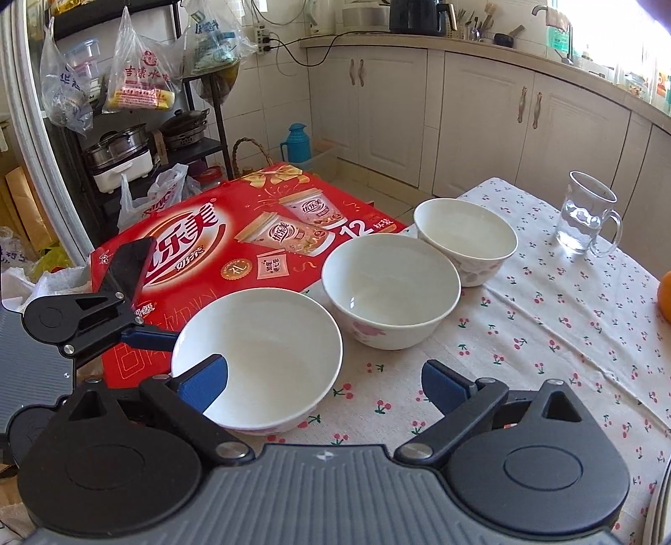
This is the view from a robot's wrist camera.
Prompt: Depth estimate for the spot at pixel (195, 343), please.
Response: 7.5 inches.

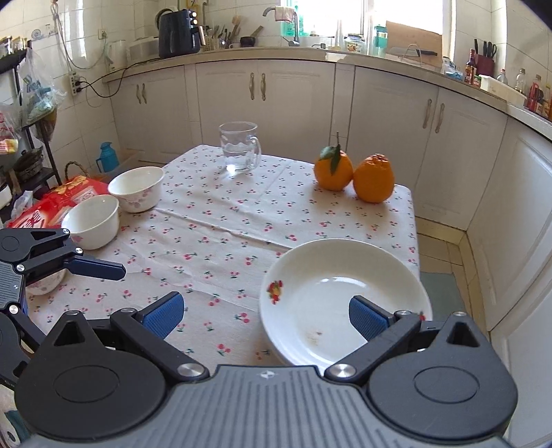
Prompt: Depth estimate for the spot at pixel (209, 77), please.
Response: 45.9 inches.

